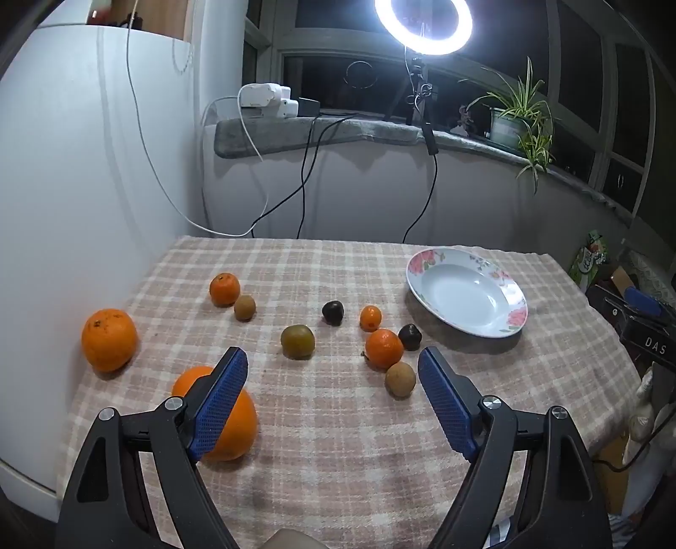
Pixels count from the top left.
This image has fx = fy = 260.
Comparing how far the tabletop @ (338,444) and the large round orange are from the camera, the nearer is the large round orange.
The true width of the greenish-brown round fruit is 3.3 cm.
